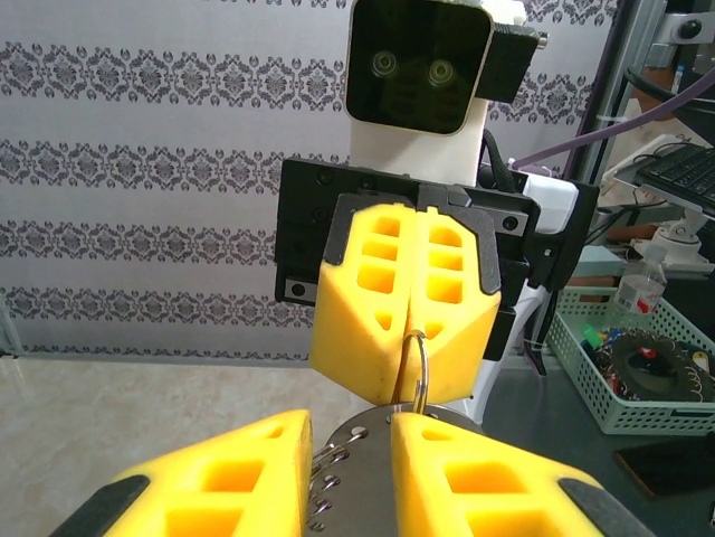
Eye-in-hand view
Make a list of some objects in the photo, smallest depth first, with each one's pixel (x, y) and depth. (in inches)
- black keyboard: [687, 172]; 24.5 in
- black flat rectangular object: [680, 465]; 25.6 in
- green plastic basket: [615, 415]; 26.5 in
- clear plastic bottle: [641, 286]; 31.4 in

